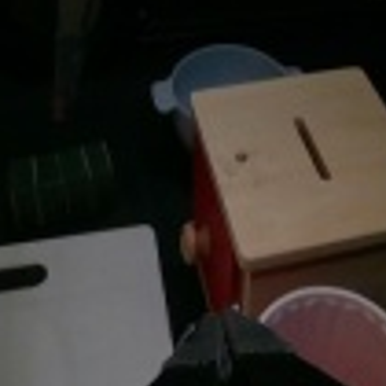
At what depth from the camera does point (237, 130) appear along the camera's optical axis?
0.42 m

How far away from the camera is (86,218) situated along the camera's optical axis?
0.53m

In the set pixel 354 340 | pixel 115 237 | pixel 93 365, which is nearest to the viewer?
pixel 354 340

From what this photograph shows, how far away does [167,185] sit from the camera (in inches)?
22.25

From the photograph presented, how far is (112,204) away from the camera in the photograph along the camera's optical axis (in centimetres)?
53.2

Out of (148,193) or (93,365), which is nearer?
(93,365)

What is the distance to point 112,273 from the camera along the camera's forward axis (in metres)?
0.48

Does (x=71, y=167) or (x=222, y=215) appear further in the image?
(x=71, y=167)

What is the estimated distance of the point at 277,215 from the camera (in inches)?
14.75

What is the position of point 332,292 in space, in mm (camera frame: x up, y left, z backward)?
(-44, -81, -333)

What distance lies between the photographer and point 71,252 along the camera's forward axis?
0.50m

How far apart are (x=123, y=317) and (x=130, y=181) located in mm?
136

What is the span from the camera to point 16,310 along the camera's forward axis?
455 millimetres

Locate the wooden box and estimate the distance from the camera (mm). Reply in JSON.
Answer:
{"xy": [314, 185], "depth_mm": 391}

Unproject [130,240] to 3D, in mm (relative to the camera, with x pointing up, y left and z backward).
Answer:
(-32, 55, -511)

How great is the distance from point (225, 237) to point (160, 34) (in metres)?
0.39

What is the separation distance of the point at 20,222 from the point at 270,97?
227 millimetres

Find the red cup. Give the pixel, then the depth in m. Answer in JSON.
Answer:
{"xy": [347, 362], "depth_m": 0.343}

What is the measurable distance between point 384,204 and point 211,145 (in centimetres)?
12.2
